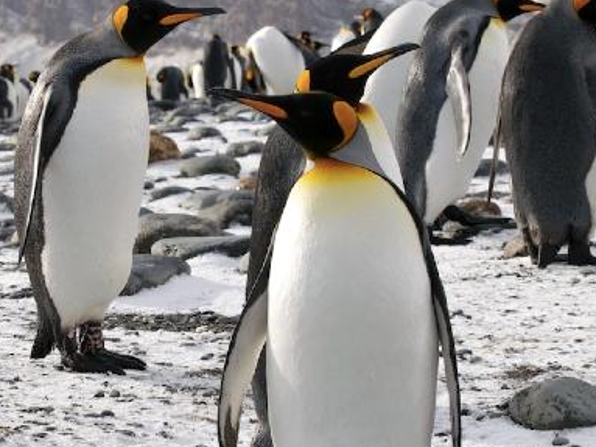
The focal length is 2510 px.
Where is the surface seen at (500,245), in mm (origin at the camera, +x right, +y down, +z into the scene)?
(1166, 125, 14502)

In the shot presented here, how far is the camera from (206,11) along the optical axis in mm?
9307

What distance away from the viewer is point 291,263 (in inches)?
233

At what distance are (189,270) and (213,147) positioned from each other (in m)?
14.1

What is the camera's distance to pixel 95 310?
10006 millimetres

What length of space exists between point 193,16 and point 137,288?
3246 mm

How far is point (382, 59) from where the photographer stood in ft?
20.2

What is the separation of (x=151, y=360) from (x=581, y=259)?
129 inches

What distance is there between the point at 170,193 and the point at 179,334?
27.6 ft

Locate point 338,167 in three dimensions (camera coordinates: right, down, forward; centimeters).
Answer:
(9, -13, 587)

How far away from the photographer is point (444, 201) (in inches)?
578

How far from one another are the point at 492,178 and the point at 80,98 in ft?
18.3

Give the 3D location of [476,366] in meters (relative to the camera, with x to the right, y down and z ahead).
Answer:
(0.65, 0.52, 9.14)

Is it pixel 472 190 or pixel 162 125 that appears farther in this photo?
pixel 162 125

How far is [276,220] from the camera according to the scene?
23.2 feet

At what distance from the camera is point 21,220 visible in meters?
10.2

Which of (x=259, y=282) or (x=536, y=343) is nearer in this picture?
(x=259, y=282)

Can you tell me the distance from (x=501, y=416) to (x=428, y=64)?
6.54 metres

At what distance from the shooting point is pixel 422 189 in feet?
45.4

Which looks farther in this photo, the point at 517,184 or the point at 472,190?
the point at 472,190

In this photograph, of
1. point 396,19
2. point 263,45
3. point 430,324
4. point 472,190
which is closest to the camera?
point 430,324

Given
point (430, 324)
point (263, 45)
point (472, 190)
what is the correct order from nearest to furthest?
1. point (430, 324)
2. point (472, 190)
3. point (263, 45)

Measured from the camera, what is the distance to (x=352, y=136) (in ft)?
19.5
